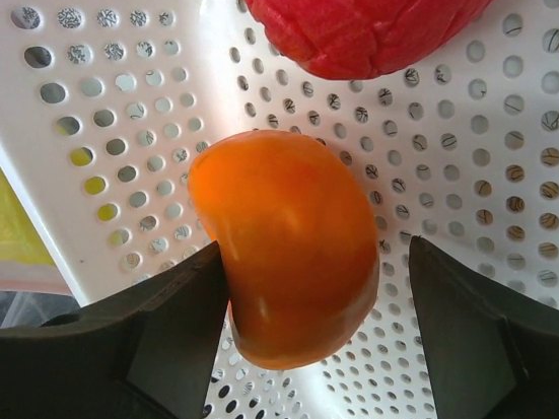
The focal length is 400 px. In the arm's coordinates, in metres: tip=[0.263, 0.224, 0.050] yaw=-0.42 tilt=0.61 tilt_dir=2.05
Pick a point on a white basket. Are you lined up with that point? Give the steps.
White basket: at (501, 149)
Where the gripper would land if it went straight down: (321, 246)
Offset right in the image: about 0.052 m
Offset up in the image: about 0.038 m
Image right, in the arm's axes = (cos(yaw), sin(yaw)) = (cos(-0.42), sin(-0.42)) = (0.913, -0.408)
Image up, in the arm's axes = (-sin(yaw), cos(yaw)) = (0.408, 0.913)
Move = offset right * image right + offset up * image up = 0.052 * (0.913, -0.408) + 0.038 * (0.408, 0.913) = (0.063, 0.013) m
New position = tip + move = (0.263, 0.224) + (0.063, 0.013) = (0.326, 0.237) m
Distance to move = sqrt(0.063^2 + 0.013^2) = 0.064 m
Lined up (within 0.02 m)? 0.064 >= 0.02, so no
